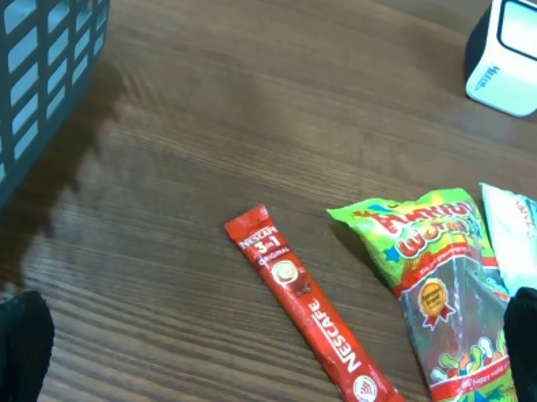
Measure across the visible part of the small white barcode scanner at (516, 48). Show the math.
Actual size ≈ 13.5 cm
Opposite edges: (494, 106), (535, 4)
Size in the image = sqrt((535 - 494)^2 + (106 - 4)^2) = 110 px
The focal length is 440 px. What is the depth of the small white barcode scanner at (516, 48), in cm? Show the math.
Depth = focal length * actual size / size in the image = 440 * 13.5 / 110 = 54.0 cm
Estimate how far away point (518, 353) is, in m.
0.09
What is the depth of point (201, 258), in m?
0.30
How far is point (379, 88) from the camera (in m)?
0.49
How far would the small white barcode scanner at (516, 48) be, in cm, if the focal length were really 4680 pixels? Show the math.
Depth = focal length * actual size / size in the image = 4680 * 13.5 / 110 = 574.4 cm
